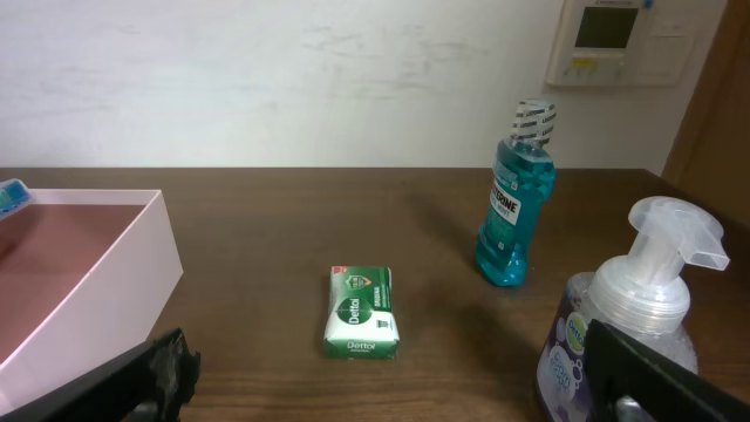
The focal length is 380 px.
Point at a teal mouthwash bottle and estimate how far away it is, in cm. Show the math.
Position in the image: (524, 168)
Endpoints: (500, 285), (539, 101)
Span in the image = sqrt((539 - 500)**2 + (285 - 101)**2) = 188 px
True span ~ 17.5 cm
Depth = focal length * true span / span in the image = 380 * 17.5 / 188 = 35.4 cm
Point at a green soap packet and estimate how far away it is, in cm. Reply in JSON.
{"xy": [360, 327], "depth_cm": 28.9}
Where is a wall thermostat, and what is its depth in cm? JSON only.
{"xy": [624, 41], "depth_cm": 56.2}
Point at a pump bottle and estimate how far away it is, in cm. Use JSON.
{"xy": [634, 297], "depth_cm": 19.2}
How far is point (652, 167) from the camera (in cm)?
68.9
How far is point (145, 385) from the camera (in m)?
0.074
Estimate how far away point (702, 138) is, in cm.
61.3
